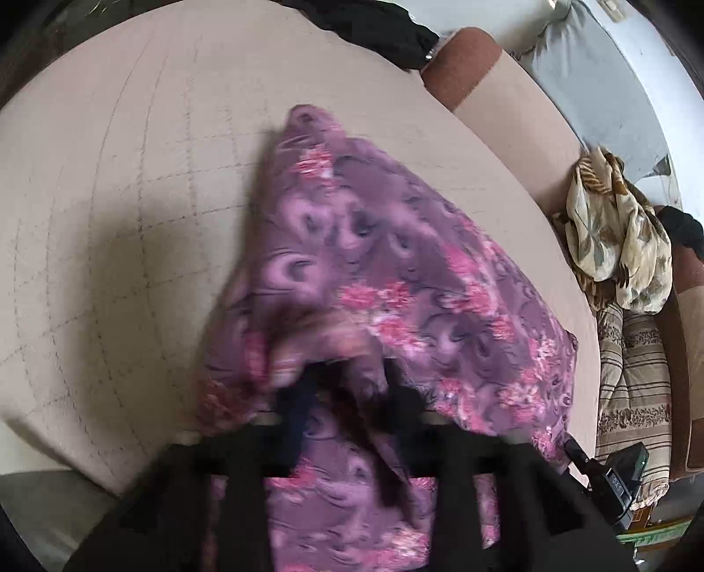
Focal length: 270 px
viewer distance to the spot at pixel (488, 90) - 38.5 cm
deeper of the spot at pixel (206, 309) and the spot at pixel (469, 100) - the spot at pixel (469, 100)
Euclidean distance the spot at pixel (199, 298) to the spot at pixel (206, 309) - 0.6 cm
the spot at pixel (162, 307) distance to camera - 10.6 cm
